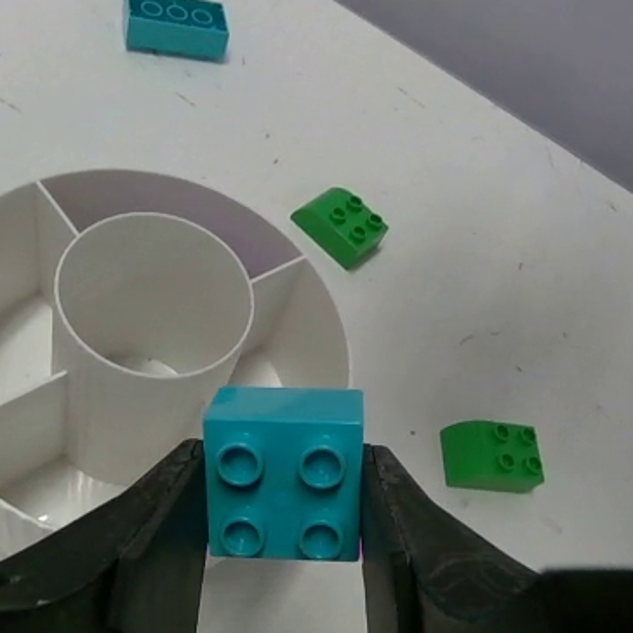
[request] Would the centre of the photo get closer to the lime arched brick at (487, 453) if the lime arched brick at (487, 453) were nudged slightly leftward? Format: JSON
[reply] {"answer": "yes"}
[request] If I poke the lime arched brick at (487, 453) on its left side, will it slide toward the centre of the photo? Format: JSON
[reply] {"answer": "no"}
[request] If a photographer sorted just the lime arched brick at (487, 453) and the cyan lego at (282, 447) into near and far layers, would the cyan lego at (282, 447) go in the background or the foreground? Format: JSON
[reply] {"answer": "the foreground"}
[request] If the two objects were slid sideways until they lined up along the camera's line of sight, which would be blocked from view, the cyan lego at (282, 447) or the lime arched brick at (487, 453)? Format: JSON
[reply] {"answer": "the lime arched brick"}
